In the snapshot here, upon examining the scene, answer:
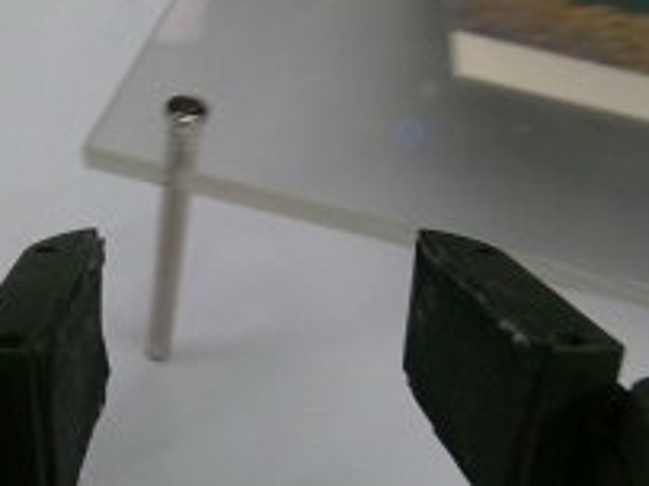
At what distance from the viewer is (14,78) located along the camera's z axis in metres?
0.215

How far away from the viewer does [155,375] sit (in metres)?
0.165

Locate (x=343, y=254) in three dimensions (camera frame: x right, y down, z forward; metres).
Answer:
(0.005, 0.003, 0.202)

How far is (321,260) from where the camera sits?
19.9 cm

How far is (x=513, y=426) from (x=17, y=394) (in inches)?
2.24

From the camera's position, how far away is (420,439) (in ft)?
0.565

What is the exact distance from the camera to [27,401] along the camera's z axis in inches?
2.80

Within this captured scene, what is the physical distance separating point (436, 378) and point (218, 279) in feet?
0.313

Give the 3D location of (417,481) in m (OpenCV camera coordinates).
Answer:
(0.021, 0.056, 0.165)

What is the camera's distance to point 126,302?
17.6 centimetres

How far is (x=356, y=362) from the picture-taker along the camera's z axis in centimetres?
18.1

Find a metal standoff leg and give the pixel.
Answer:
(171, 228)

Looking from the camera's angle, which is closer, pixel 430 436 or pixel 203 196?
pixel 430 436

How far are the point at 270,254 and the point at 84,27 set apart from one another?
0.112m

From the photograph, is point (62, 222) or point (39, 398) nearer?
point (39, 398)

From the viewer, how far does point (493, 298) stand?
0.091 meters

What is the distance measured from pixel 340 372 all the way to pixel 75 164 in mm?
98
